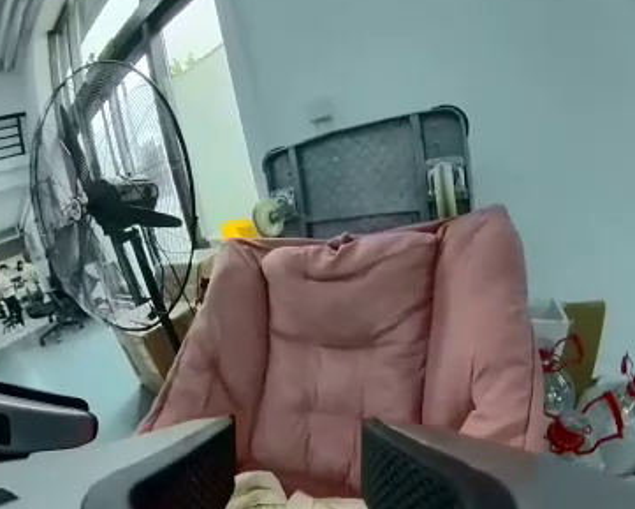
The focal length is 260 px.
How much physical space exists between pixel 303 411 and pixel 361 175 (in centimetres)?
69.3

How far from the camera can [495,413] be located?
0.271 metres

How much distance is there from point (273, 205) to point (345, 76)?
0.587 metres

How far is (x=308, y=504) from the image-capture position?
0.336m

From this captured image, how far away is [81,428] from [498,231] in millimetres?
562

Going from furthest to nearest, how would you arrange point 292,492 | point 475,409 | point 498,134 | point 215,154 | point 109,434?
point 215,154, point 109,434, point 498,134, point 292,492, point 475,409

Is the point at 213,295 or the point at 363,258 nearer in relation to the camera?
the point at 363,258

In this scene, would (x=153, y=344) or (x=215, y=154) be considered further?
(x=215, y=154)

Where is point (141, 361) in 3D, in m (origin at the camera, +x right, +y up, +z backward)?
(-1.010, -0.606, -1.257)

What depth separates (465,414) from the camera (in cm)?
31.8

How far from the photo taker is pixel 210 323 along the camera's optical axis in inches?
21.60

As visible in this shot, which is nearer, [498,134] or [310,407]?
[310,407]

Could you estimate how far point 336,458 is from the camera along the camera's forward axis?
0.433 m

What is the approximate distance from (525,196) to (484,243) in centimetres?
61.0

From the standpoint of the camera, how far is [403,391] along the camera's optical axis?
434 mm

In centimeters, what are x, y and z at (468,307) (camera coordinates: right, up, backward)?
(23.4, -7.6, -38.1)

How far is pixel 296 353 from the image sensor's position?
1.821 ft

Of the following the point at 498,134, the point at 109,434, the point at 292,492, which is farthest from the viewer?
the point at 109,434

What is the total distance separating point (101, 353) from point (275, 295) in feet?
8.379

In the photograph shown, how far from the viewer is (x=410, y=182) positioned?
0.771m

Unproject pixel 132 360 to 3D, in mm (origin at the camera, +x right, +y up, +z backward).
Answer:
(-1156, -648, -1353)

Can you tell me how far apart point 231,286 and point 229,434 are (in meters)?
0.535

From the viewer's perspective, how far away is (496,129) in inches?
30.81
